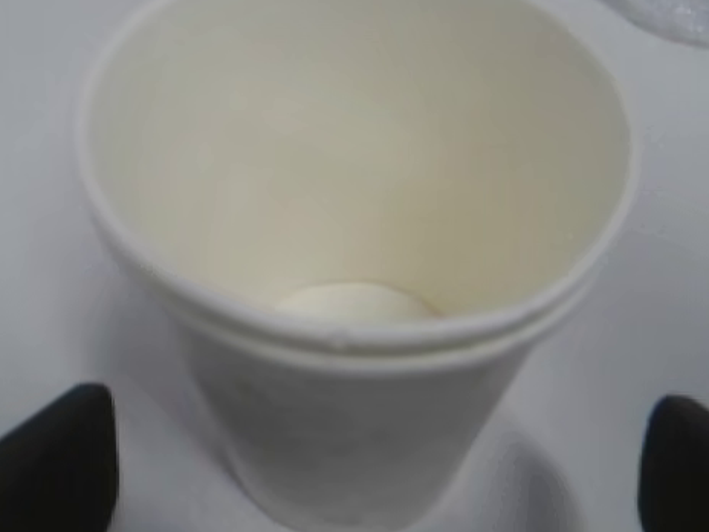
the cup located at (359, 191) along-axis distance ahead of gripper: 1.7 in
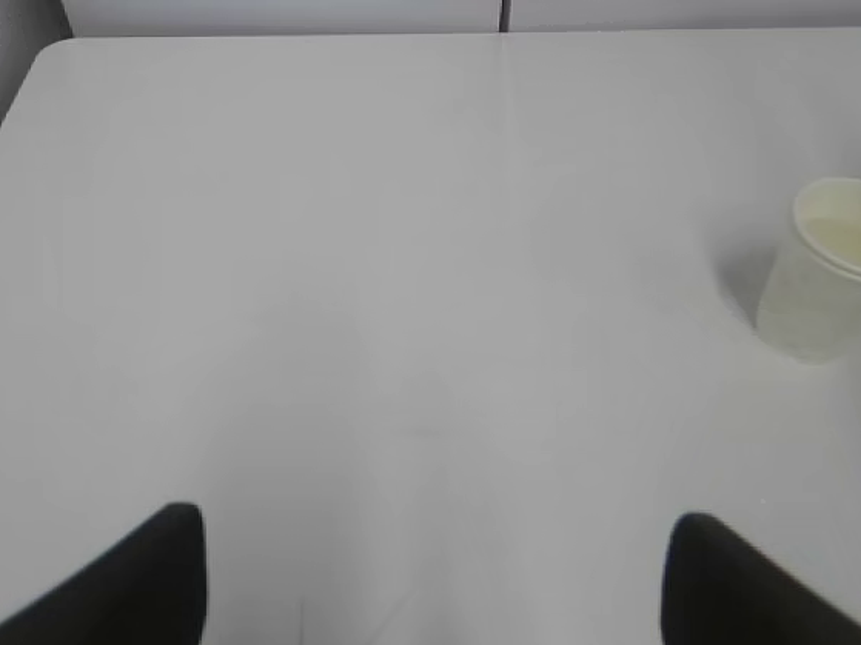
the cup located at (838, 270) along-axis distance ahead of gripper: 10.5 in
